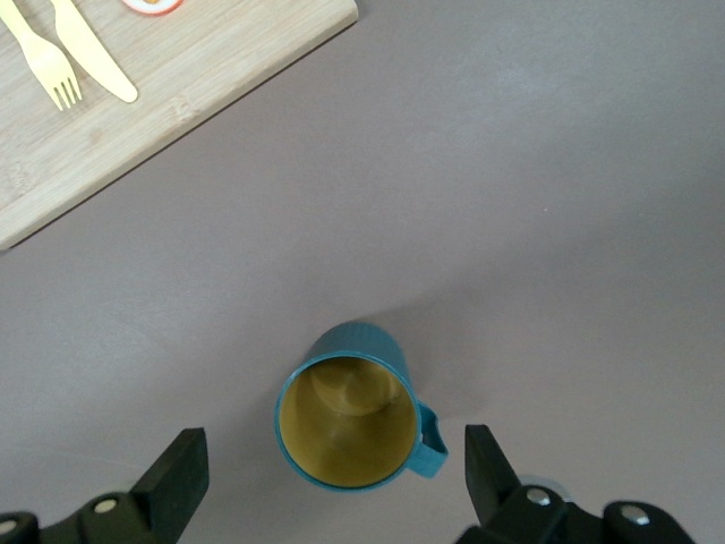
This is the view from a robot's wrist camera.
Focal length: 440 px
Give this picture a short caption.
Robot gripper near a blue mug
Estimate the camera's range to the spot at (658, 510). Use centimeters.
about 9.5 cm
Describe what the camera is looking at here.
The view looks down on a plain grey surface with a blue mug that is yellow inside, sitting between two black gripper fingers at the bottom edge. In the top left corner is a light wooden board holding a pale yellow fork and knife, with part of a white and red item cut off by the frame.
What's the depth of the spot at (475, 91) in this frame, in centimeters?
about 31.4 cm
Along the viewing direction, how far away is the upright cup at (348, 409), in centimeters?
about 33.4 cm
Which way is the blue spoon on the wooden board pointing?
No blue spoon there; the board holds a pale yellow fork and knife.
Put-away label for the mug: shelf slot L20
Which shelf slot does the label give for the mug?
L20
